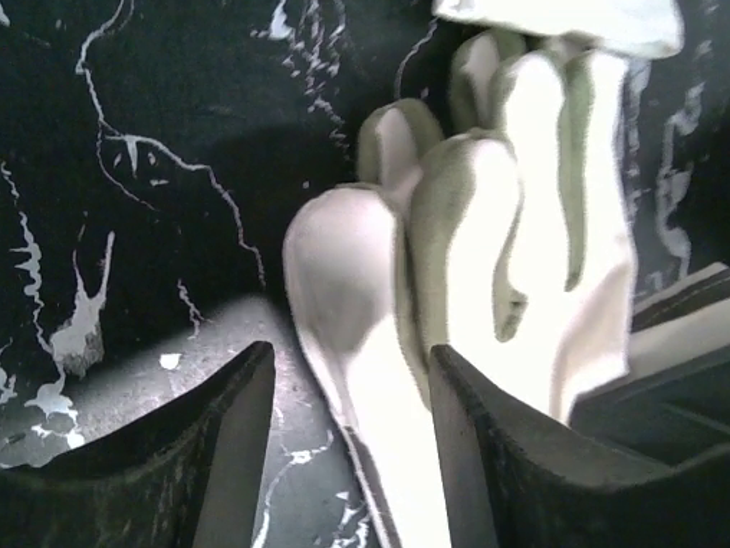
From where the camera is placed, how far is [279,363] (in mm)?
176

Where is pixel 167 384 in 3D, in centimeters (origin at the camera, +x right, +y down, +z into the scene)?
(-5.6, 3.2, 15.9)

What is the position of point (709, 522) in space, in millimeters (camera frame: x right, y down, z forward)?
(23, 17, 37)

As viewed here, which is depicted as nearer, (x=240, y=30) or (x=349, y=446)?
(x=240, y=30)

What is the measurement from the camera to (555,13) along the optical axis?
0.581 feet

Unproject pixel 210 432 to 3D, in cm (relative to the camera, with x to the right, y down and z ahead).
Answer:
(-2.4, 2.5, 8.7)

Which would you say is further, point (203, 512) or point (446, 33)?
point (446, 33)

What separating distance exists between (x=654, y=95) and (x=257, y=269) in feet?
0.609

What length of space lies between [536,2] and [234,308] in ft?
0.425

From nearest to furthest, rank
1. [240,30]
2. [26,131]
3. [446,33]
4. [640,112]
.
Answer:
[26,131], [240,30], [446,33], [640,112]

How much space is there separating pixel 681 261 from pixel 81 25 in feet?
0.883

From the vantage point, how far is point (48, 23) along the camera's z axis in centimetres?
12.7

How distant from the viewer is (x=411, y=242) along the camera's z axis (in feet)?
0.485

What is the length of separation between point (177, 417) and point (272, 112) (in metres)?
0.096

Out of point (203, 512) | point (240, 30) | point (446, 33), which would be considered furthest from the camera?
point (446, 33)

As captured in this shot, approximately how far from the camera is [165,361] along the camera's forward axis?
0.516 feet

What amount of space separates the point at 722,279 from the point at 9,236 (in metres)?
0.248

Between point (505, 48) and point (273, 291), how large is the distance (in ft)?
0.332

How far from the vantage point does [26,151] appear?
13.0cm

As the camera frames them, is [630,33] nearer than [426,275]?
No

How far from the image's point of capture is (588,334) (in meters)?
0.216

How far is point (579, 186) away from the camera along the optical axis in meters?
0.175

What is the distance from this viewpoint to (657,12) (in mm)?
204
